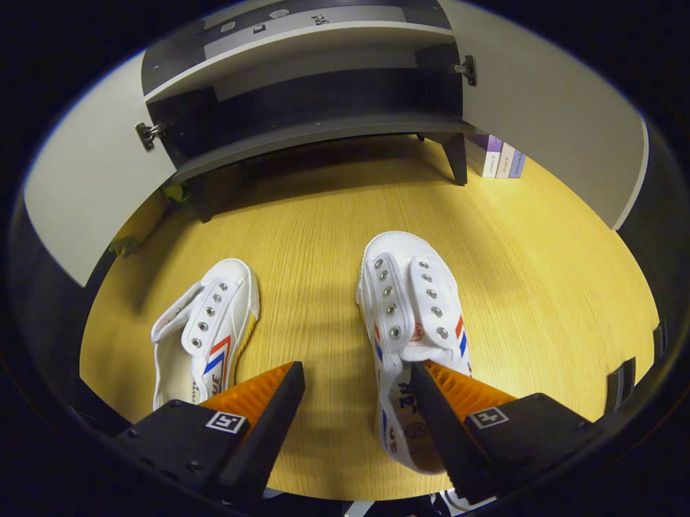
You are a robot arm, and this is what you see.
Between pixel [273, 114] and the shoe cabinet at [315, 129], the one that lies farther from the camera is pixel [273, 114].
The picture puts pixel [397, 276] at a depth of six inches.
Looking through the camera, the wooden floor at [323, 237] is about twelve inches away.
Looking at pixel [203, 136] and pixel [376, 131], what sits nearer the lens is pixel [376, 131].
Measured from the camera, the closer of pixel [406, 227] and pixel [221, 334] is pixel [221, 334].
